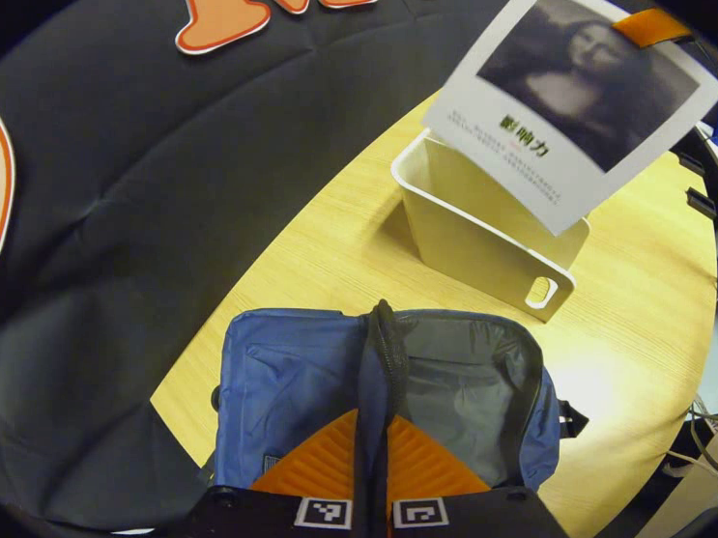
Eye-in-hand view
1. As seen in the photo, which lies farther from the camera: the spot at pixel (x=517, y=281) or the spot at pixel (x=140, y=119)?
spot at pixel (x=517, y=281)
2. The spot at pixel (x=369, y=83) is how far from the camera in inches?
17.9
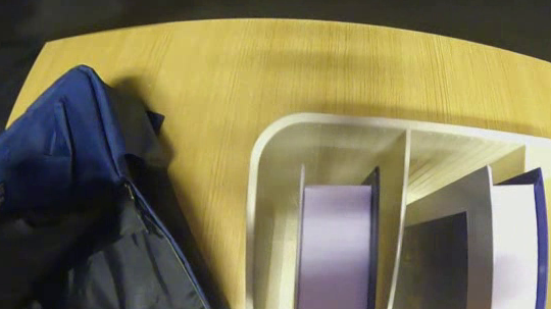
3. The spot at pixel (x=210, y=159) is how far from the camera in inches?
14.6
